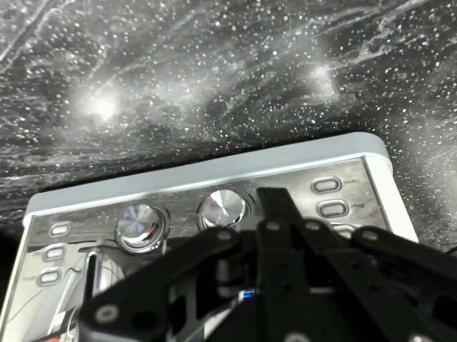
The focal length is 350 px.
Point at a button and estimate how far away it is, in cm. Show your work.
Position in the image: (334, 208)
Endpoints: (318, 210), (347, 207)
Size in pixels = sqrt((347 - 318)^2 + (210 - 207)^2) = 29 px
True size ≈ 1.7 cm
Depth = focal length * true size / size in pixels = 350 * 1.7 / 29 = 20.5 cm
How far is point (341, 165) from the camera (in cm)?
21.7
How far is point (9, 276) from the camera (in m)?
0.34
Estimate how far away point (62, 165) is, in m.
0.26
